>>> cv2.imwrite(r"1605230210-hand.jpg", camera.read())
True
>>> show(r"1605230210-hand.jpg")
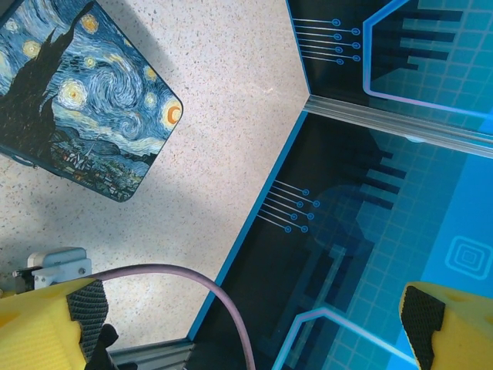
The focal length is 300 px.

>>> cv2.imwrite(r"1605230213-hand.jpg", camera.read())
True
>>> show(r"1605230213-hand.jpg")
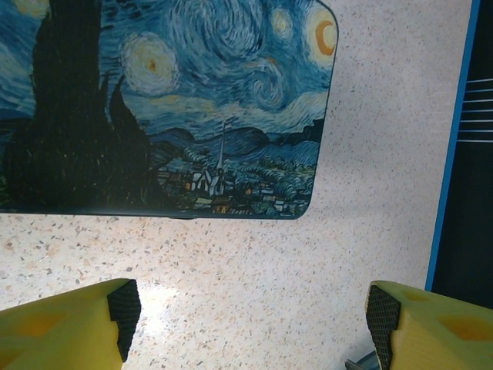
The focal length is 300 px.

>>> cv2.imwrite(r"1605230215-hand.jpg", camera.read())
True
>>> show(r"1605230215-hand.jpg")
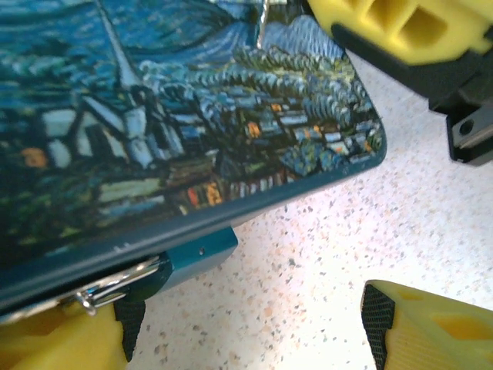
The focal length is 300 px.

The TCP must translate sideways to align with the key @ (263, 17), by 0.3cm right.
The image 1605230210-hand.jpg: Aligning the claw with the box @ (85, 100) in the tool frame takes 13.6cm left and 2.3cm up.
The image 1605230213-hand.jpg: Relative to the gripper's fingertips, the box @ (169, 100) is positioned 3.4cm left, 4.8cm up and 5.8cm forward.
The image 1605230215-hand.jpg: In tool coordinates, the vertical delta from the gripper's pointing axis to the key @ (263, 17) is 7.6cm up.
